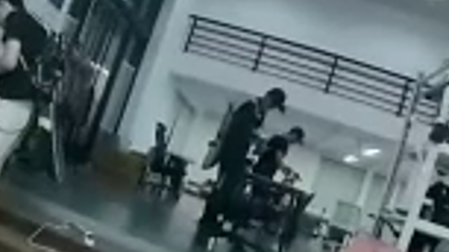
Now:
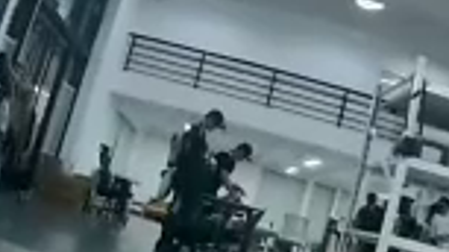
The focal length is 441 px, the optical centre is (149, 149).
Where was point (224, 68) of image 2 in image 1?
[284, 53]
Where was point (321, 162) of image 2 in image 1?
[379, 151]
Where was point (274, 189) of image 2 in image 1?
[332, 176]
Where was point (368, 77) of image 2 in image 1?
[422, 66]
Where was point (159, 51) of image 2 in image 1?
[220, 33]
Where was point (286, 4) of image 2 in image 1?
out of view
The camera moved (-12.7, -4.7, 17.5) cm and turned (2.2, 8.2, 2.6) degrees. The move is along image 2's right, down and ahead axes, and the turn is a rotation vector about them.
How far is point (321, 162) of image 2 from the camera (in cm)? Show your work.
In image 1: (379, 151)
Lens distortion: too large to triangulate
Depth ≈ 466.9 cm
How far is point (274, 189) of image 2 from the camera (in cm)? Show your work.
In image 1: (332, 176)
Lens distortion: too large to triangulate
Depth ≈ 474.9 cm
